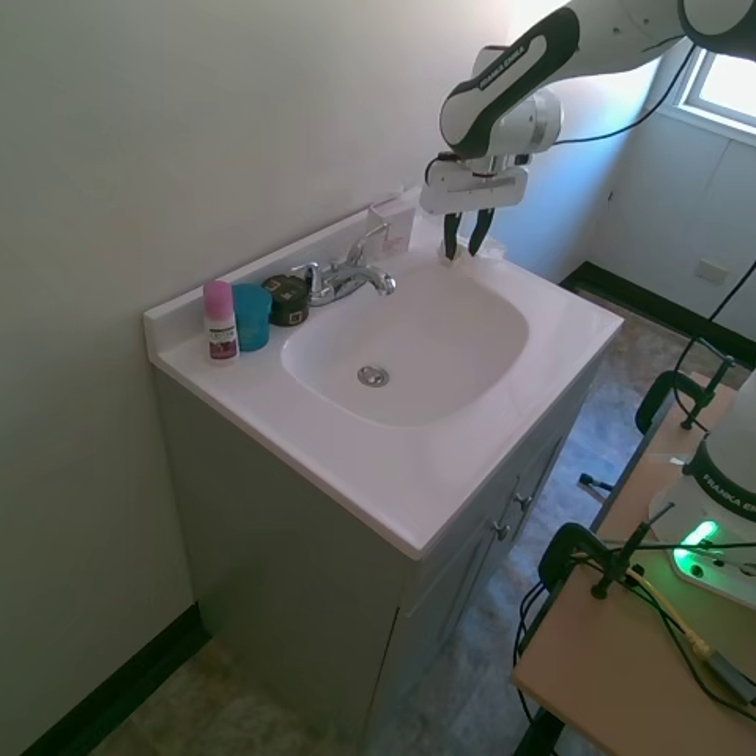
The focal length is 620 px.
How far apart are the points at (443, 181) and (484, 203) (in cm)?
10.4
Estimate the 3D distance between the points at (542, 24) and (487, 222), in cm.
41.4
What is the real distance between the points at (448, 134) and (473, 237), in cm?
28.9
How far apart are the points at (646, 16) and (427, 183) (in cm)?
41.9
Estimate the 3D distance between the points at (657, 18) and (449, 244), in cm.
50.6
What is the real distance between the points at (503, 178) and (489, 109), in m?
0.263
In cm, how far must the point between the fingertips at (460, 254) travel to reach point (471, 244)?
2.8
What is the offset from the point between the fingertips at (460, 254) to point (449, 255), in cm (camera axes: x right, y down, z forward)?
-2.2, 0.8, -2.4
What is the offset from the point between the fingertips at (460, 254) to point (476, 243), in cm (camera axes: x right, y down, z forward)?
2.8, -1.8, -1.0
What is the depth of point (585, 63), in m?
0.704
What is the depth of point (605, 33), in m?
0.674
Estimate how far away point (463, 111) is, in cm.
82.5
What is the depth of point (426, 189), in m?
1.004
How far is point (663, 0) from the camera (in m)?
0.621
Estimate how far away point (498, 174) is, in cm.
103.3
